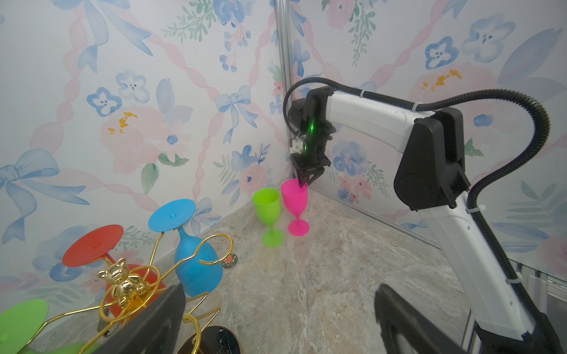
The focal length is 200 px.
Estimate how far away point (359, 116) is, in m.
0.34
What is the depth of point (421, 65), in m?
0.48
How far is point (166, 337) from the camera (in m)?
0.08
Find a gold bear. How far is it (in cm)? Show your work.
Position in the image: (128, 285)
Endpoints: (111, 265), (134, 296)
Size in pixels = sqrt((134 - 111)^2 + (296 - 265)^2) = 39 px
Real size: about 4.5 cm
Distance from the camera = focal length * real size / size in pixels = 200 * 4.5 / 39 = 23.1 cm
